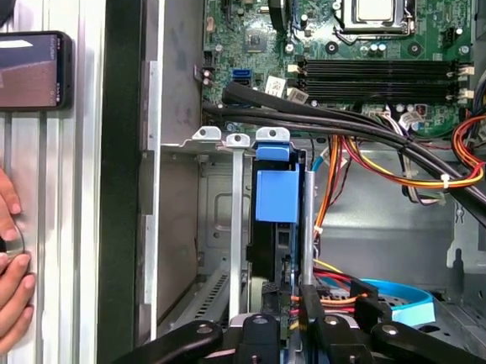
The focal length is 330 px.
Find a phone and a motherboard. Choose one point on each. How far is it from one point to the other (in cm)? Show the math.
Phone: pixel (36, 59), depth: about 33.3 cm
Motherboard: pixel (361, 35), depth: about 30.5 cm
Gap across the image: about 32.2 cm
Depth gap = 33.3 - 30.5 = 2.8 cm
Straight-line distance = sqrt(gap across the image^2 + depth gap^2) = sqrt(32.2^2 + 2.8^2) = 32.3 cm
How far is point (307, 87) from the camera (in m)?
0.30
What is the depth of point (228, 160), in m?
0.33
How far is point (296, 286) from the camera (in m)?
0.18
